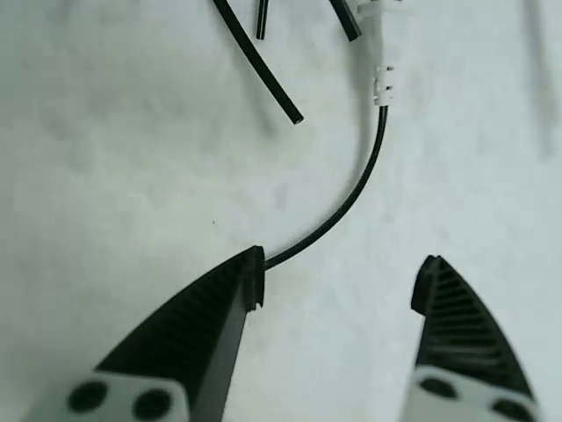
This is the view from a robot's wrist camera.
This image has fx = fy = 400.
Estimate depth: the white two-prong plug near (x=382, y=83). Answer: 17.2 cm
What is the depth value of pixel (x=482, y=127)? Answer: 18.7 cm
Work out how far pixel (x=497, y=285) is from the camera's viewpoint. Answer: 21.3 cm
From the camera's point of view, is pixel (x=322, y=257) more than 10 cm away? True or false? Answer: true
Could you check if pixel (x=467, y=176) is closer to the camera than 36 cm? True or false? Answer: true
